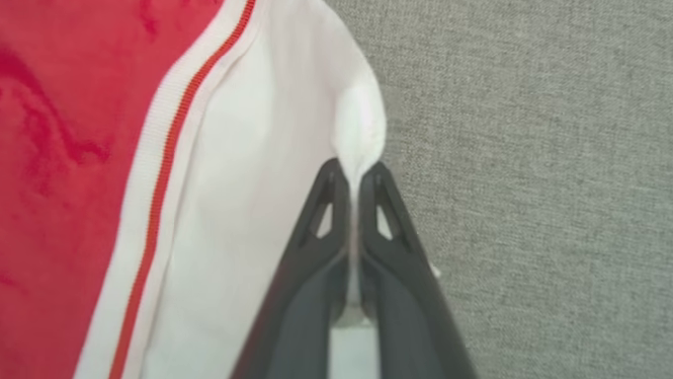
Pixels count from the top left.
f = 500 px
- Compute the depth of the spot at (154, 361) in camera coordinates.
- About 15.2 centimeters
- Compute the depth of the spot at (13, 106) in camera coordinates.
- About 15.8 centimeters
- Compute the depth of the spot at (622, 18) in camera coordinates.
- About 16.9 centimeters
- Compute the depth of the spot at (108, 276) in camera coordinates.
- About 15.2 centimeters
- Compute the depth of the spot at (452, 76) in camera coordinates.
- About 16.6 centimeters
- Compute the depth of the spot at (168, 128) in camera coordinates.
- About 15.5 centimeters
